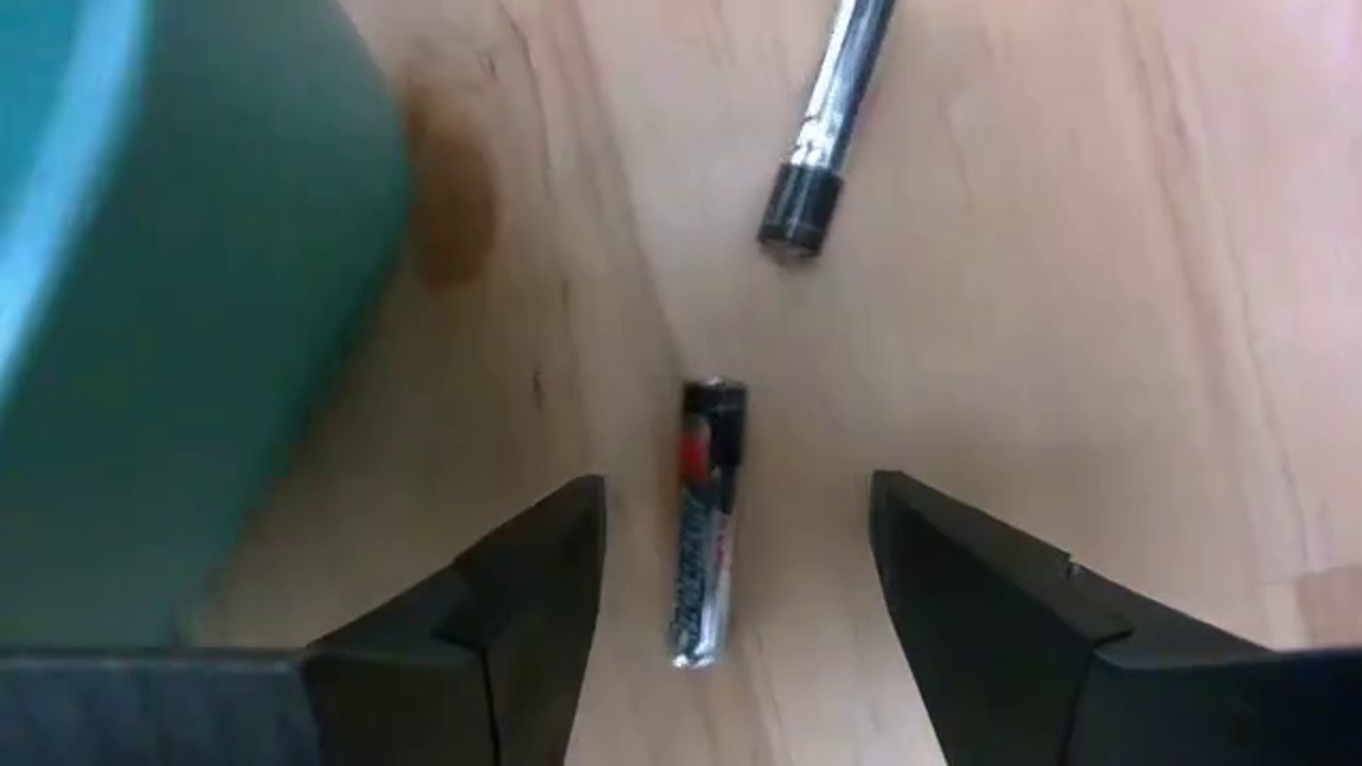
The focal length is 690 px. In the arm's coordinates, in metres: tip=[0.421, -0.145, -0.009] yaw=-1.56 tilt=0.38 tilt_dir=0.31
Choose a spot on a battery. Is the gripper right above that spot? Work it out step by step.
Battery: at (711, 396)
Spot straight below the gripper: (749, 510)
Error right in the image ≈ -0.006 m
Error up in the image ≈ 0.018 m
Image right, in the arm's axes = (cos(yaw), sin(yaw)) = (cos(-1.56), sin(-1.56)) = (0.011, -1.000)
Image up, in the arm's axes = (-sin(yaw), cos(yaw)) = (1.000, 0.011)
Move = error right × image right + error up × image up = -0.006 × (0.011, -1.000) + 0.018 × (1.000, 0.011) = (0.018, 0.006) m
New position = tip + move = (0.421, -0.145) + (0.018, 0.006) = (0.439, -0.139) m
Distance to move = √(0.018² + 0.006²) = 0.019 m
Lined up (within 0.02 m)? 0.019 < 0.02, so yes
